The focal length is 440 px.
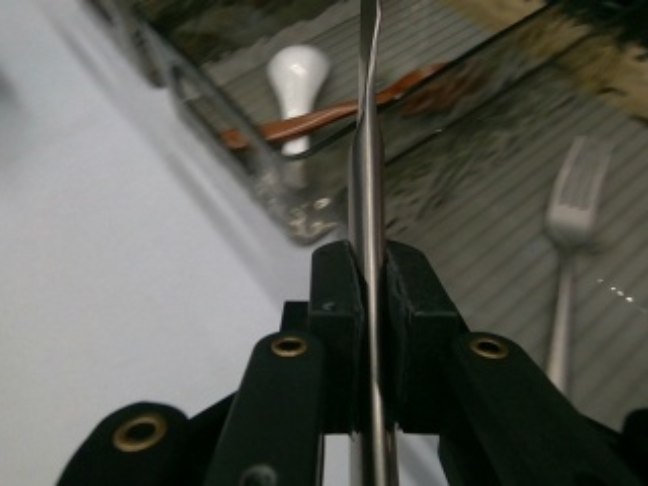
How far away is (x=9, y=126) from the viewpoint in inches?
12.06

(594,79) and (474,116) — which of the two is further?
(594,79)

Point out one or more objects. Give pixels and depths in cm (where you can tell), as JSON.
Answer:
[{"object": "knife", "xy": [367, 152]}, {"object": "silver fork", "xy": [563, 217], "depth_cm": 25.1}]

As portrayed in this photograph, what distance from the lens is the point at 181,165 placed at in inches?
11.13

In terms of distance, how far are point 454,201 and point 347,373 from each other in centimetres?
20.4

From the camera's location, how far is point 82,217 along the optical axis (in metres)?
0.264

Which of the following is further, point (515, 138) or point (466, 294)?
point (515, 138)

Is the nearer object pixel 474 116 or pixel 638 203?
pixel 474 116

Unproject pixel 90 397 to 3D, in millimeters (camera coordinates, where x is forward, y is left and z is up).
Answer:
(211, 114, -75)

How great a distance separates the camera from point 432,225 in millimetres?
254

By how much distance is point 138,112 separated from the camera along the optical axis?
0.308m

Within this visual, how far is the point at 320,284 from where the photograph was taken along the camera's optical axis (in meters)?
0.087

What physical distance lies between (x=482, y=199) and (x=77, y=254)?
0.784 feet

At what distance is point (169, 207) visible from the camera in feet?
0.872

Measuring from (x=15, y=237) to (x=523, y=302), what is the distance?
292 millimetres

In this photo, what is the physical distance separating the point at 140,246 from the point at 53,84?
173 millimetres

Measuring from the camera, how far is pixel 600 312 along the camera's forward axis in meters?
0.225

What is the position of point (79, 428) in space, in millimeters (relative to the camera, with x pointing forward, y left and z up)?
(204, 115, -87)
